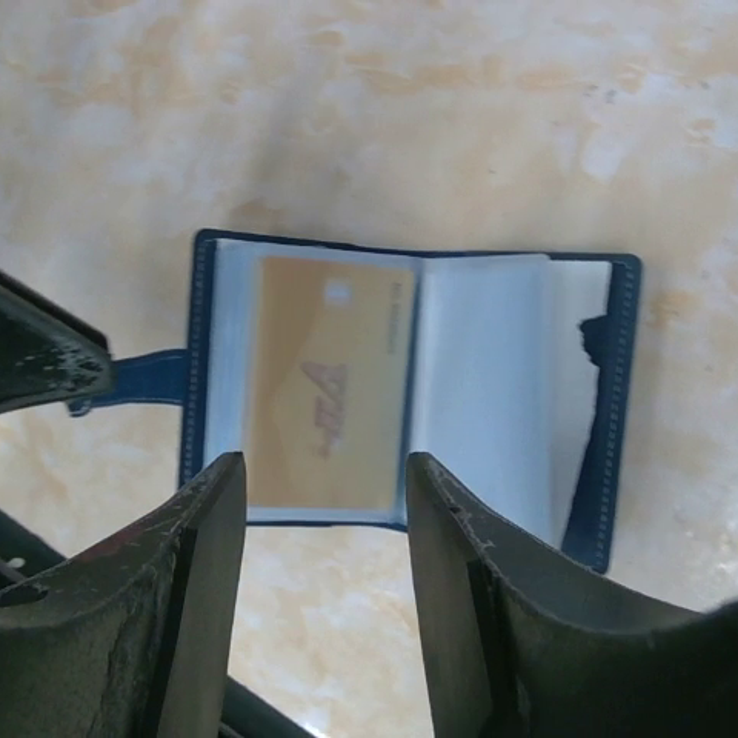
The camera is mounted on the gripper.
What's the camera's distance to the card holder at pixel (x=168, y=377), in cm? Its depth is about 22.4 cm.
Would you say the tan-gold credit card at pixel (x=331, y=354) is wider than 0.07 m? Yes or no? No.
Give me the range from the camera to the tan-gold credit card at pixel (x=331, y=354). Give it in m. Maybe 0.227 m.
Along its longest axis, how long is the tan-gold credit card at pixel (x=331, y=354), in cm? 8.4 cm.
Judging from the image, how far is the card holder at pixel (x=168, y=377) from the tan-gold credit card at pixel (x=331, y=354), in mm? Roughly 55 mm in a straight line.
